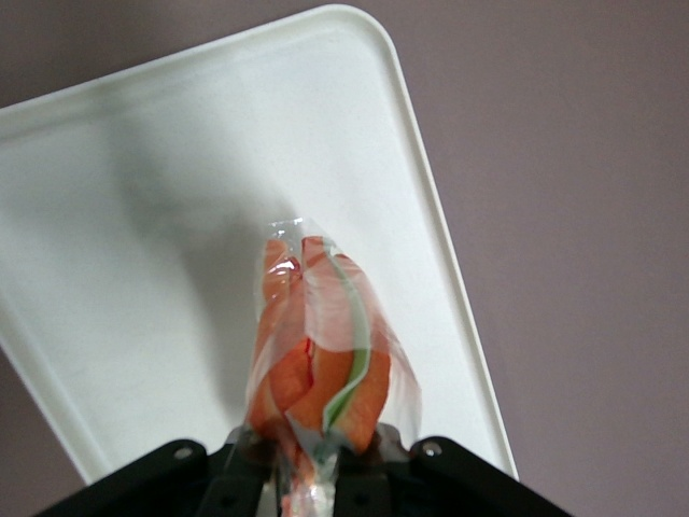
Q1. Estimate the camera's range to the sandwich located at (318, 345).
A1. 4.6 in

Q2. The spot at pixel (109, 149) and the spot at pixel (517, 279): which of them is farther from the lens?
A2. The spot at pixel (517, 279)

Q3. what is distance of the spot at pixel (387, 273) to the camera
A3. 10.7 in

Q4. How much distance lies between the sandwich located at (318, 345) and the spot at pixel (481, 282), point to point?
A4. 7.7 in

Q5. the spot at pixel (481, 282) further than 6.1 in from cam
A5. Yes

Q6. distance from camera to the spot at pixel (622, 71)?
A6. 10.8 in

